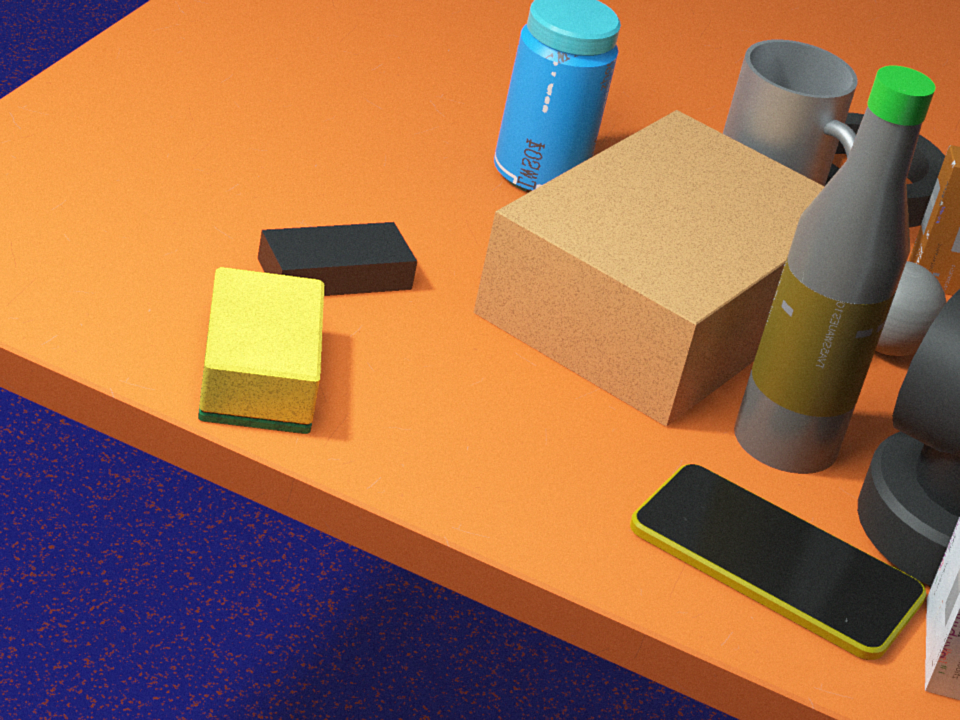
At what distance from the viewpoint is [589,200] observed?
126.4cm

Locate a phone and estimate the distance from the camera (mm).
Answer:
(779,560), 1134 mm

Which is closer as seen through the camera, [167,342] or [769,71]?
[167,342]

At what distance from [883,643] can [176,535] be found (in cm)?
132.4

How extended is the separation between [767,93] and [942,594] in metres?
0.367

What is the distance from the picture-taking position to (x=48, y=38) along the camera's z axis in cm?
310.0

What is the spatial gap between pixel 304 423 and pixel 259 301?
0.246 feet

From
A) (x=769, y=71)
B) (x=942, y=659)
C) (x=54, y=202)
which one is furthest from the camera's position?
(x=769, y=71)

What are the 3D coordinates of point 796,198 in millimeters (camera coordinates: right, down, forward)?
(188, -96, 1309)

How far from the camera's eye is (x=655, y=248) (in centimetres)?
123.5

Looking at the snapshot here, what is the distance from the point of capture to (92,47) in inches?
56.94

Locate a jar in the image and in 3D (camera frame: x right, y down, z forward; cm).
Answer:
[557, 90], at (4.7, -16.5, 134.7)

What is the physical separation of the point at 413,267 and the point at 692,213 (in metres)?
0.164

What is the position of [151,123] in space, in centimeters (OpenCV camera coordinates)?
(-20.6, -14.8, 138.3)

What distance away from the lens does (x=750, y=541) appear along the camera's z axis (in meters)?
1.143

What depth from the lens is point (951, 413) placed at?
3.646ft

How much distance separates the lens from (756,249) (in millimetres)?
1254

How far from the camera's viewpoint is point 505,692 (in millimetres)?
2214

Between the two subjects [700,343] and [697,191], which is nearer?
[700,343]
